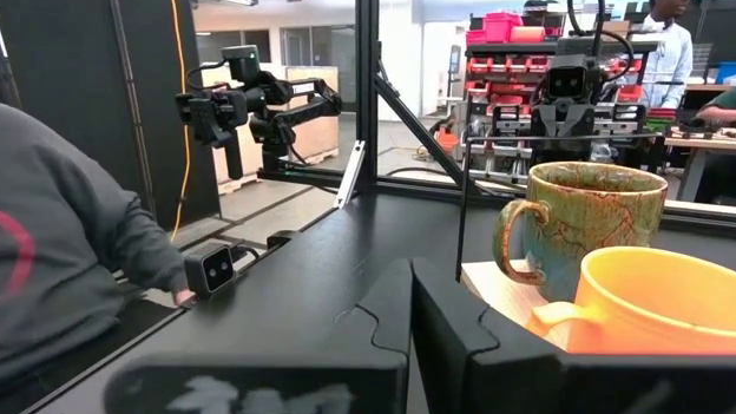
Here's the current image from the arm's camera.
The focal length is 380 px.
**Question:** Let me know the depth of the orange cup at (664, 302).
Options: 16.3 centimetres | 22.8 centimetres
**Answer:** 22.8 centimetres

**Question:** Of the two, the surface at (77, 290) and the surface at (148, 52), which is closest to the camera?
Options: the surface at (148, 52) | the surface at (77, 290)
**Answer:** the surface at (77, 290)

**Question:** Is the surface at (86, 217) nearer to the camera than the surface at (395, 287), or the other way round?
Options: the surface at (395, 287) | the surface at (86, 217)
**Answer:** the surface at (395, 287)

